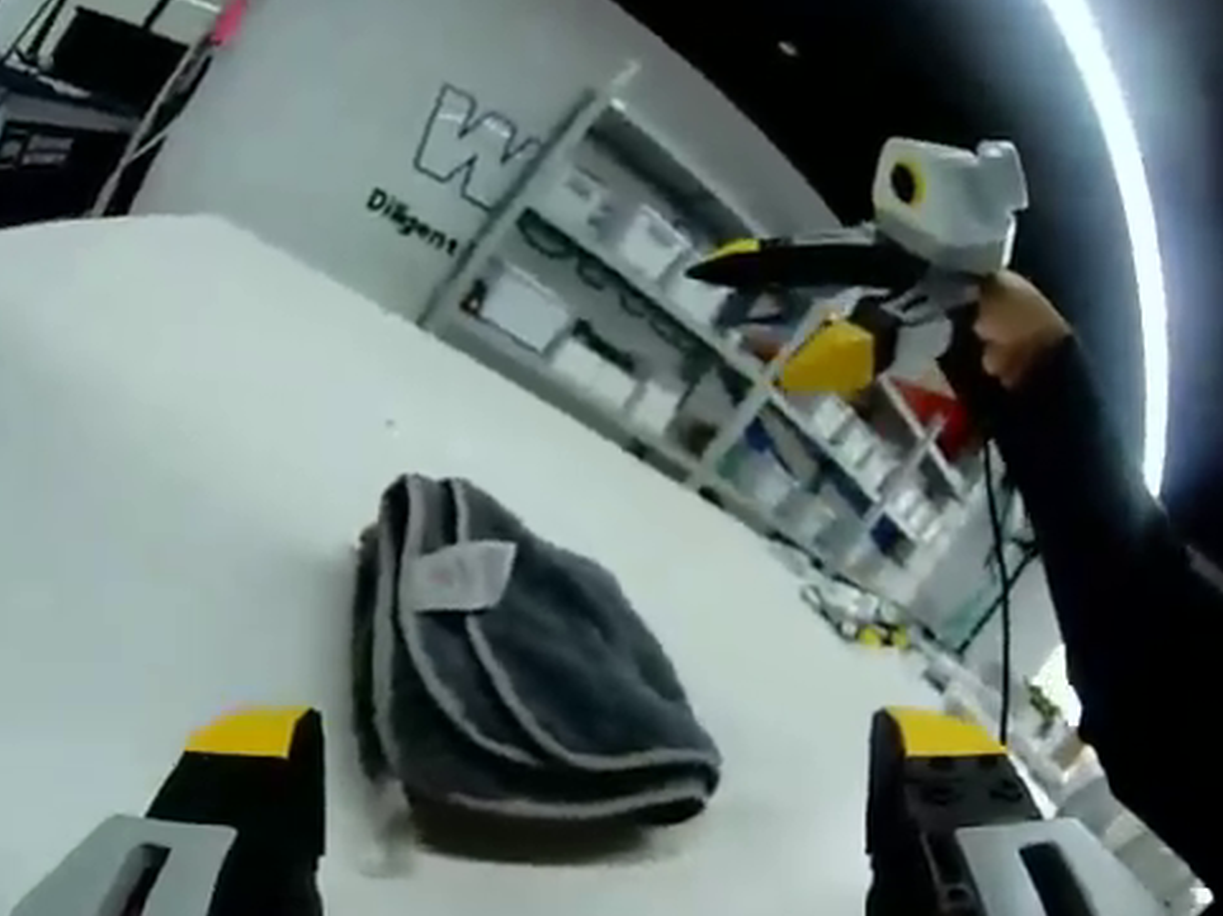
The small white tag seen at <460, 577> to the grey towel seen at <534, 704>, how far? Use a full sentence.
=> Between the small white tag seen at <460, 577> and the grey towel seen at <534, 704>, the distance is 0.063 meters.
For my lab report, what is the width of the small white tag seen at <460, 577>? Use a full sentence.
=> For the small white tag seen at <460, 577>, the width is 0.027 meters.
